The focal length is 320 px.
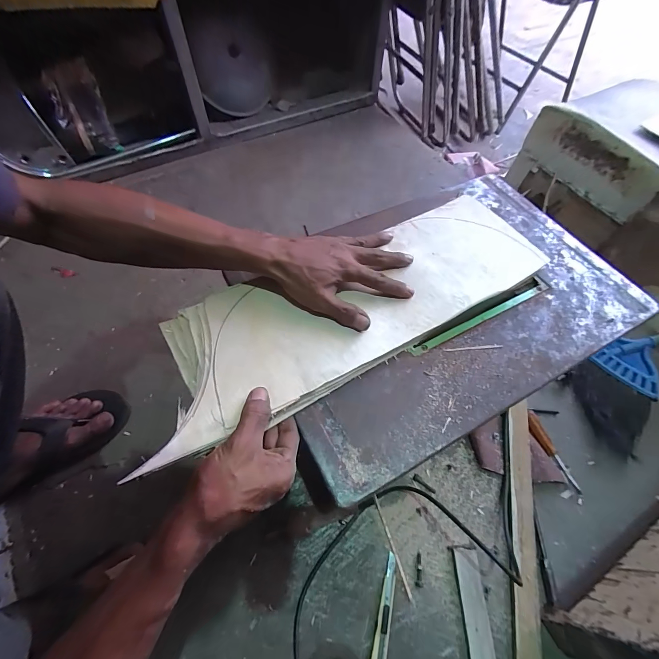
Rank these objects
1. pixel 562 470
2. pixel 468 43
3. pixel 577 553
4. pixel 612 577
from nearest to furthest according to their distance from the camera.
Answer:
pixel 612 577, pixel 577 553, pixel 562 470, pixel 468 43

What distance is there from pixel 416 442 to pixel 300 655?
1.153ft

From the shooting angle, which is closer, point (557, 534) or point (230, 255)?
point (230, 255)

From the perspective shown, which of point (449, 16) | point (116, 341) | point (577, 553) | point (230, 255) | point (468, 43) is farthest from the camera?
point (468, 43)

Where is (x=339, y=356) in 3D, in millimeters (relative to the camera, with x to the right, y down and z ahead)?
(11, 29, 353)

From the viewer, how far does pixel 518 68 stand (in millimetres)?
1751

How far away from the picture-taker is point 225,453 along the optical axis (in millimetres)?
269

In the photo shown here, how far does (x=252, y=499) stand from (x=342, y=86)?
1.202m

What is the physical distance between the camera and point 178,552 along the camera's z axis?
23.7cm

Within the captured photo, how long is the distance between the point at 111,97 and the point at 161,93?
4.79 inches

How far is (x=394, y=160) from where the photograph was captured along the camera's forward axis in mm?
969

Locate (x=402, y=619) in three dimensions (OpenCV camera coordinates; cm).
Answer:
(10.1, 40.3, 44.8)

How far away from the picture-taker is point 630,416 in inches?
22.43

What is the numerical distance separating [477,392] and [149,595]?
1.122ft

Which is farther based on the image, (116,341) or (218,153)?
(218,153)

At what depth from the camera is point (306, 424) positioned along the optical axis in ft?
1.098

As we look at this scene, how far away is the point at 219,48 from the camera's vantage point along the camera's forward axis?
80.6 centimetres

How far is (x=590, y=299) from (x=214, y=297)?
492 mm

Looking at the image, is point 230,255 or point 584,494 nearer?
point 230,255

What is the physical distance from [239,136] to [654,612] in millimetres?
1220

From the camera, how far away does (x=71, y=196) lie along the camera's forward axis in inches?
12.39

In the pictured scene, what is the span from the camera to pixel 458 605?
45.7 cm

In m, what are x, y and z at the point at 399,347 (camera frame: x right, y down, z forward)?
(0.082, 0.020, 0.375)
